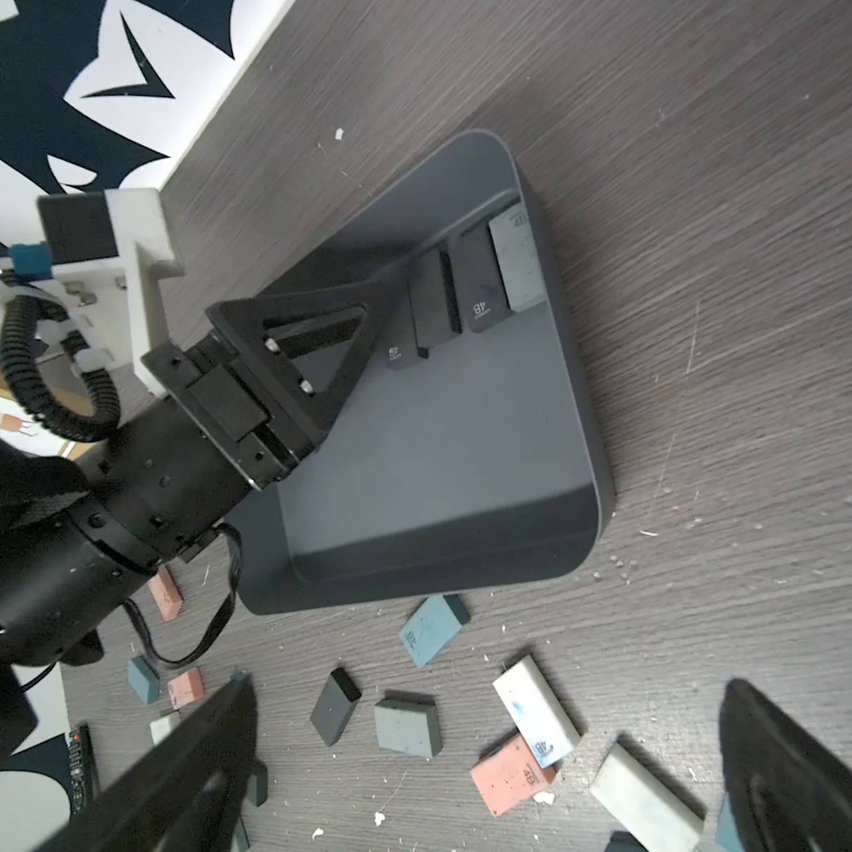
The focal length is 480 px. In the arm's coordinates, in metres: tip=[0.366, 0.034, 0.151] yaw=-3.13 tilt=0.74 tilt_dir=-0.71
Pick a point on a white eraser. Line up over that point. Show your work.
White eraser: pixel (545, 725)
Going straight down, the gripper lands at: (681, 552)
Gap right in the image ~ -0.063 m
Gap up in the image ~ -0.088 m
Image right, in the arm's axes = (cos(yaw), sin(yaw)) = (cos(-3.13), sin(-3.13)) = (-1.000, -0.012)
Image up, in the arm's axes = (-sin(yaw), cos(yaw)) = (0.012, -1.000)
Move = gap right * image right + gap up * image up = -0.063 * (-1.000, -0.012) + (-0.088) * (0.012, -1.000) = (0.062, 0.089) m
Goal = tip + move = (0.366, 0.034) + (0.062, 0.089) = (0.428, 0.123) m
Length of the move = sqrt(0.062**2 + 0.089**2) = 0.108 m
Lined up already (within 0.02 m)? 0.108 >= 0.02, so no
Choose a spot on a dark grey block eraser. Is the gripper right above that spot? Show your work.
Dark grey block eraser: pixel (337, 699)
Going straight down, the gripper lands at: (681, 552)
Gap right in the image ~ -0.224 m
Gap up in the image ~ -0.124 m
Image right, in the arm's axes = (cos(yaw), sin(yaw)) = (cos(-3.13), sin(-3.13)) = (-1.000, -0.012)
Image up, in the arm's axes = (-sin(yaw), cos(yaw)) = (0.012, -1.000)
Move = gap right * image right + gap up * image up = -0.224 * (-1.000, -0.012) + (-0.124) * (0.012, -1.000) = (0.223, 0.127) m
Goal = tip + move = (0.366, 0.034) + (0.223, 0.127) = (0.589, 0.161) m
Length of the move = sqrt(0.223**2 + 0.127**2) = 0.257 m
Lined up (within 0.02 m)? 0.257 >= 0.02, so no
